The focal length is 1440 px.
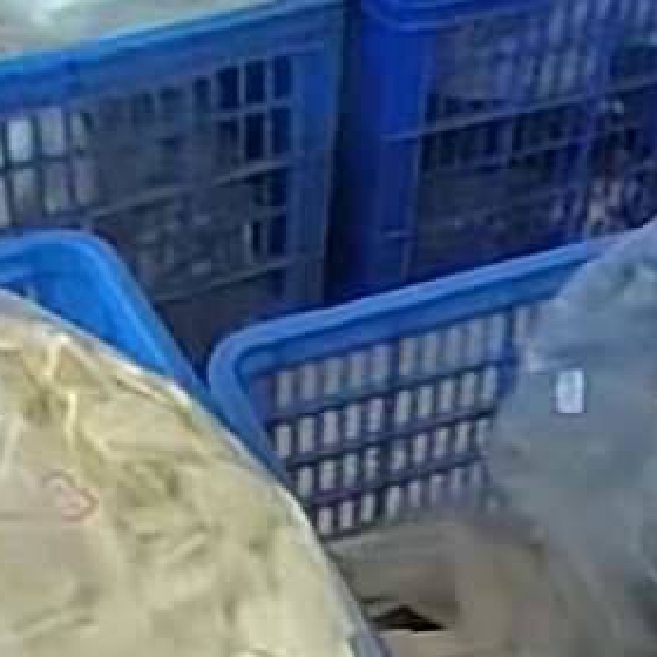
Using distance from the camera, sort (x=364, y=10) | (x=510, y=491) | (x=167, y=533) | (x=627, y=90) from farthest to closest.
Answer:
(x=627, y=90) > (x=364, y=10) > (x=510, y=491) > (x=167, y=533)

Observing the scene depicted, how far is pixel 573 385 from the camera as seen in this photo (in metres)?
1.03

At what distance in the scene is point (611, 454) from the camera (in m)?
1.03

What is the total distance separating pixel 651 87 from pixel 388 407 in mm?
858

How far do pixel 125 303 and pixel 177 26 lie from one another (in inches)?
15.87

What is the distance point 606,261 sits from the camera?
1.06 metres

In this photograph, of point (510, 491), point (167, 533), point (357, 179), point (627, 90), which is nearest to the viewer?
point (167, 533)

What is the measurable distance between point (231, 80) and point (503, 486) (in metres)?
0.55

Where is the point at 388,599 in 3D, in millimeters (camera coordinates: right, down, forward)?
(47, 208, 1120)

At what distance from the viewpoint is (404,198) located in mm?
1638

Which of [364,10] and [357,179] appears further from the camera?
[357,179]

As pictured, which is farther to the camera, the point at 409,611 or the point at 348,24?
the point at 348,24

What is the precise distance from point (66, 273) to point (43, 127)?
342 millimetres

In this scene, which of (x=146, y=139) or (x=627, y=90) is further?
(x=627, y=90)

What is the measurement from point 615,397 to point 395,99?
1.983 feet

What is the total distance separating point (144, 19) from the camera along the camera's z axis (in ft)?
4.24

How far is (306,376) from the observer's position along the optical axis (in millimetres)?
1015

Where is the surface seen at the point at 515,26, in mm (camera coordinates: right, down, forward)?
(207, -335, 1581)

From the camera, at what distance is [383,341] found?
1036 millimetres

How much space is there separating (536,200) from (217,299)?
16.77 inches

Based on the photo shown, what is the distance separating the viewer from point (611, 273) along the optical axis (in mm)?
1071

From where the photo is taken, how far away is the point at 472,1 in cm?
149.8

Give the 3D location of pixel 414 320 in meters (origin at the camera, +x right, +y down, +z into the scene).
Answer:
(0.061, -0.006, 1.021)
